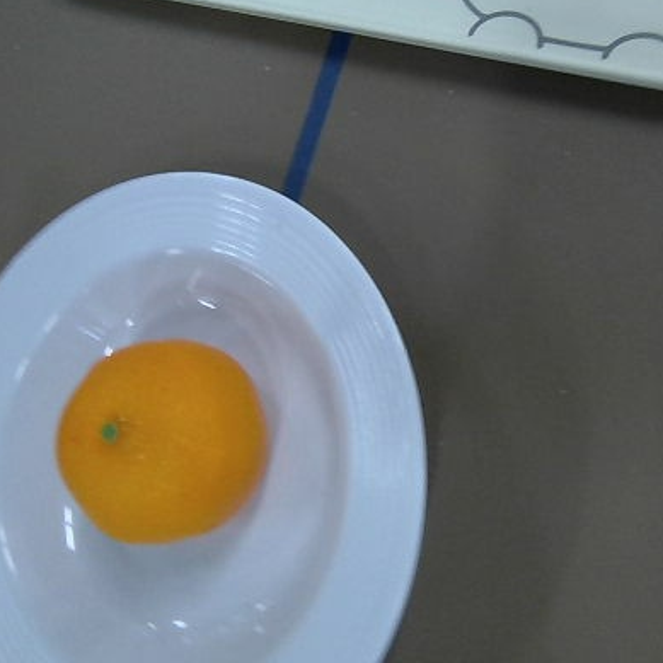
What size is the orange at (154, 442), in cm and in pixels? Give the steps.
Physical size: about 7.0 cm
Edges: (61, 466), (262, 415)
Apparent size = sqrt((262 - 61)^2 + (466 - 415)^2) = 207 px
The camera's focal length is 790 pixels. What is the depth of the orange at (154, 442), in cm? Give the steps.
Distance from the camera = focal length * physical size / apparent size = 790 * 7.0 / 207 = 26.7 cm
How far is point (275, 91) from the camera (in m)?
0.351
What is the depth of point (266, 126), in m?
0.348
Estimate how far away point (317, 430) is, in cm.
29.6
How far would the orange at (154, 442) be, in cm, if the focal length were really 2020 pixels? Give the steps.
Distance from the camera = focal length * physical size / apparent size = 2020 * 7.0 / 207 = 68.3 cm
